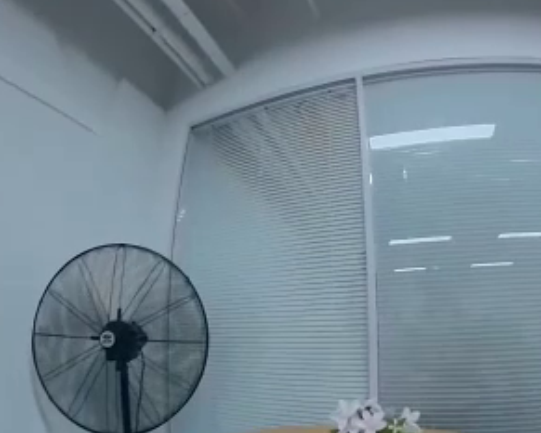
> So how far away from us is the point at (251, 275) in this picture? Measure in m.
Roughly 1.30 meters from the viewpoint.
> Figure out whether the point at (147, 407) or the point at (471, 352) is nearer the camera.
the point at (471, 352)
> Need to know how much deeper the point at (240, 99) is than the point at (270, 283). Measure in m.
About 0.59 meters further away.
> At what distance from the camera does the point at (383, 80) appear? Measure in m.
Looks like 1.42 meters.
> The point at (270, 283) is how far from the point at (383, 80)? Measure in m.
About 1.20 meters.
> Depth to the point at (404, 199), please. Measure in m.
Estimated at 1.11 meters.
